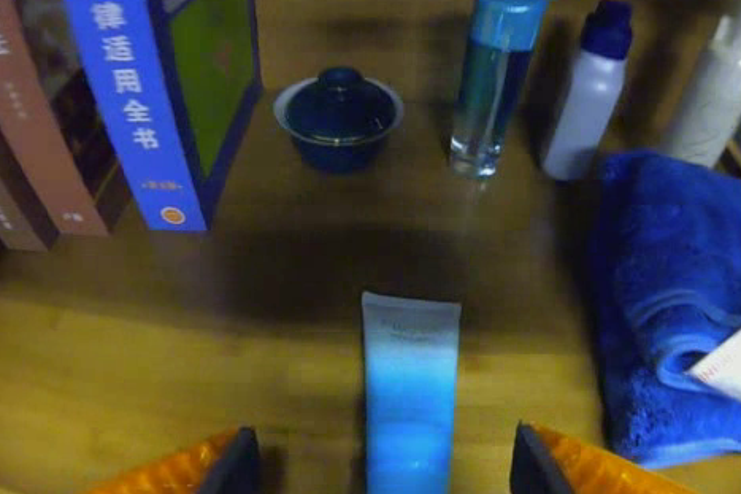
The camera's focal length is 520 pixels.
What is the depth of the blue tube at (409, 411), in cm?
20.6
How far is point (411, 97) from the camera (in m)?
0.378
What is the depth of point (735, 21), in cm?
22.7
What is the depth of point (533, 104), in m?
0.383
